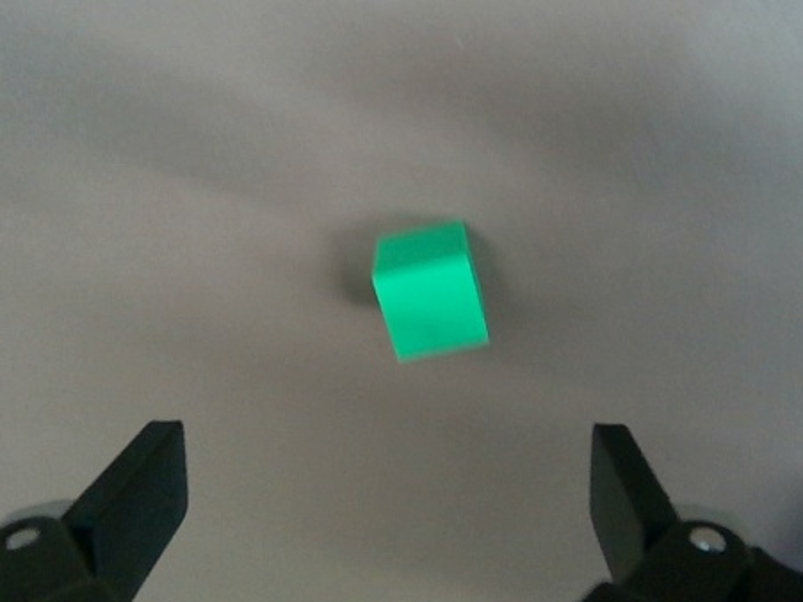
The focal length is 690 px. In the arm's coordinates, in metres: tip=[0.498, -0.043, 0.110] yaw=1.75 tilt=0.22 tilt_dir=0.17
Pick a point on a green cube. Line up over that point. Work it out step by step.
Green cube: pixel (424, 280)
Going straight down, the gripper lands at: (402, 322)
Gap right in the picture: about 0.008 m
Gap up in the picture: about 0.016 m
Picture right, in the arm's axes = (cos(yaw), sin(yaw)) = (cos(1.75), sin(1.75)) = (-0.178, 0.984)
Picture up, in the arm's axes = (-sin(yaw), cos(yaw)) = (-0.984, -0.178)
Move = gap right * picture right + gap up * picture up = 0.008 * (-0.178, 0.984) + 0.016 * (-0.984, -0.178) = (-0.017, 0.005) m
Target = tip + move = (0.498, -0.043) + (-0.017, 0.005) = (0.481, -0.038) m
Length of the move = sqrt((-0.017)^2 + 0.005^2) = 0.018 m
Lined up before the move (within 0.02 m)? 0.018 < 0.02, so yes
